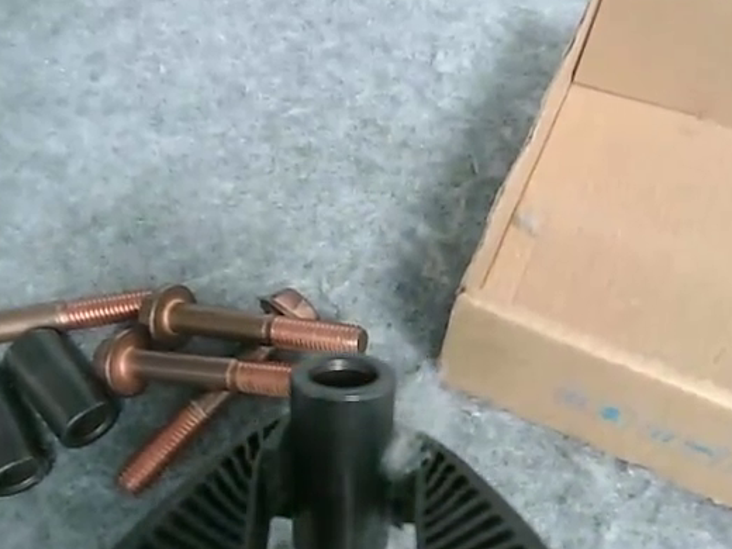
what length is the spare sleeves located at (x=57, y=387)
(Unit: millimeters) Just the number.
39

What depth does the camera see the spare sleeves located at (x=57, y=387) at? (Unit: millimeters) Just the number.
182

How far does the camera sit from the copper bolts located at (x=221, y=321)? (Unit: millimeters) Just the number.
190

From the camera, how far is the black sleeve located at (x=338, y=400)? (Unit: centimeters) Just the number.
11

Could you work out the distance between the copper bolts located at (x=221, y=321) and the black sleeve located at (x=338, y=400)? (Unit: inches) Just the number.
4

